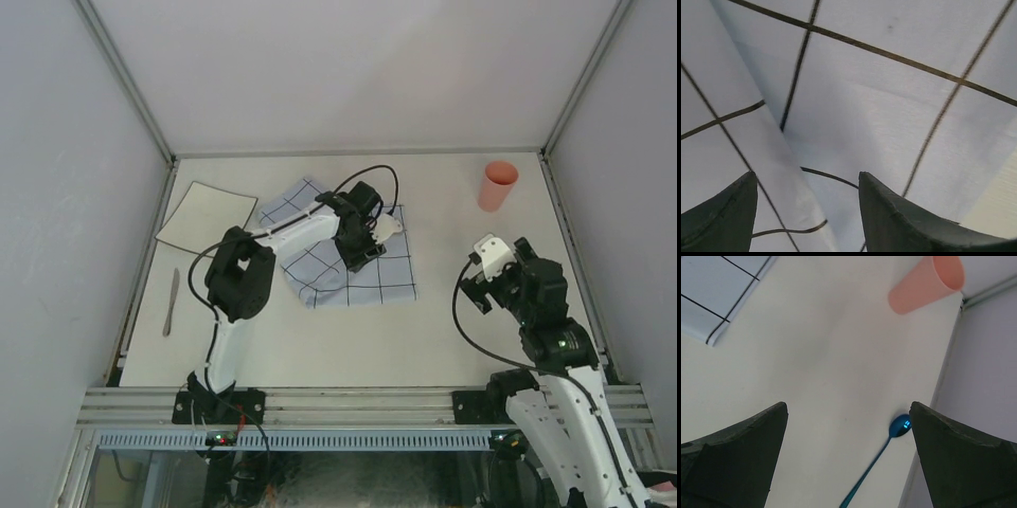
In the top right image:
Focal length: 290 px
[request] Whether the cloth at x=883, y=112 is to the gripper's right. Yes or no?
[reply] Yes.
[request] How far should the end effector advance along its axis to be level with the cloth at x=883, y=112, in m? Digits only.
[reply] 0.032
